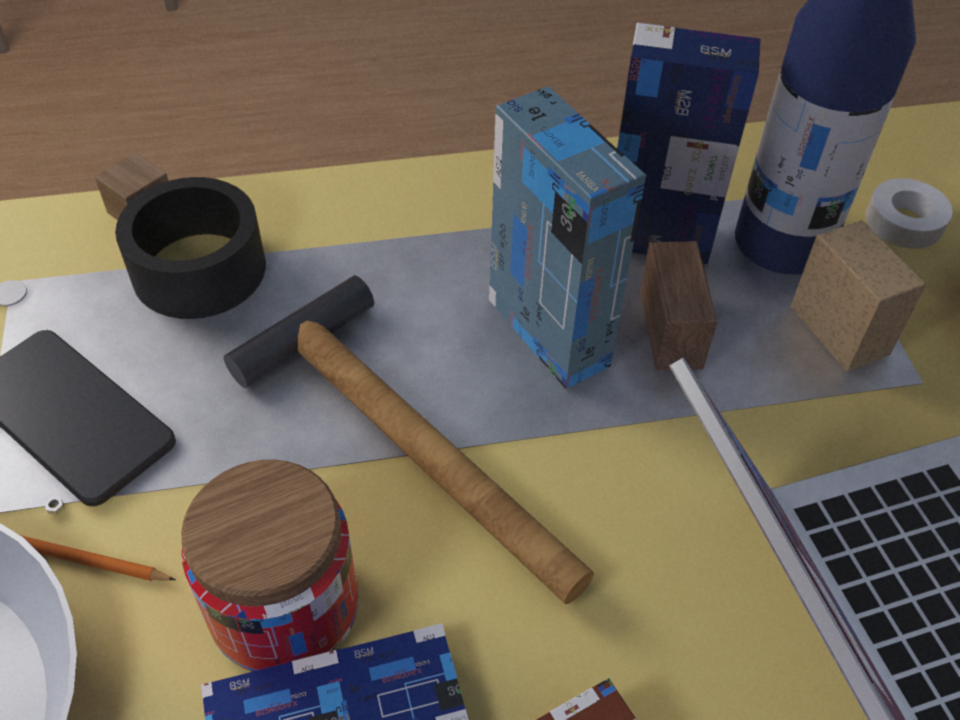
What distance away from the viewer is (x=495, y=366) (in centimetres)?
71.7

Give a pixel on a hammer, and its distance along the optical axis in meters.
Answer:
(407,429), 0.652 meters

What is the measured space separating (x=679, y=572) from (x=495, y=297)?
239mm

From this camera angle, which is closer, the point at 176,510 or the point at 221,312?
the point at 176,510

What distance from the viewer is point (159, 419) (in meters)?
0.675

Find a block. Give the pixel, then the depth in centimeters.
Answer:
(677, 304), 68.6 centimeters

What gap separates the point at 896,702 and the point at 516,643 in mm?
209

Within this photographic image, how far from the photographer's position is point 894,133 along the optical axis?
890mm

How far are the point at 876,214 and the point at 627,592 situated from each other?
1.265 feet

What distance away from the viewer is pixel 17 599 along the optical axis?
0.587 meters

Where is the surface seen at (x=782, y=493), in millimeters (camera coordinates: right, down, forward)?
(189, 83, 642)

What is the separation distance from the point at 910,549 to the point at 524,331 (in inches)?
11.18

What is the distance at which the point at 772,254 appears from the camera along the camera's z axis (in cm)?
76.8

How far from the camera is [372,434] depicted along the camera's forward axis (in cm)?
67.8

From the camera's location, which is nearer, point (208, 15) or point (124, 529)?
point (124, 529)

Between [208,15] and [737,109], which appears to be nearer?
[737,109]

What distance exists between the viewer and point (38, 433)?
2.180 feet

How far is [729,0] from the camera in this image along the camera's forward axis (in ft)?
8.006

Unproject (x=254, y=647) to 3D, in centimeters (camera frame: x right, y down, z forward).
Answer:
(-11.9, 15.1, 54.2)
